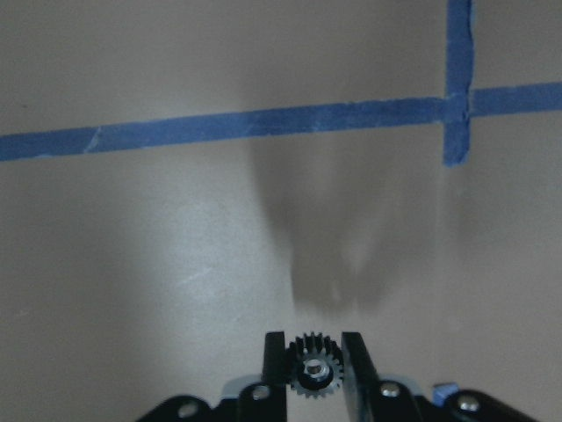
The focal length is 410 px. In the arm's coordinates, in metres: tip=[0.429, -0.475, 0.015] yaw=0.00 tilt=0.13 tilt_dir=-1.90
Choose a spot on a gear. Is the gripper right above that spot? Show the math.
Gear: at (314, 358)
Where the gripper would land: (312, 358)
Gap right in the image ≈ 0.000 m
Gap up in the image ≈ 0.005 m
Image right, in the arm's axes = (cos(yaw), sin(yaw)) = (cos(0.00), sin(0.00)) = (1.000, 0.000)
Image up, in the arm's axes = (-sin(yaw), cos(yaw)) = (0.000, 1.000)
Move = gap right * image right + gap up * image up = 0.000 * (1.000, 0.000) + 0.005 * (0.000, 1.000) = (0.000, 0.005) m
New position = tip + move = (0.429, -0.475) + (0.000, 0.005) = (0.429, -0.470) m
Length of the move = sqrt(0.000^2 + 0.005^2) = 0.005 m
Lined up (within 0.02 m)? 0.005 < 0.02, so yes
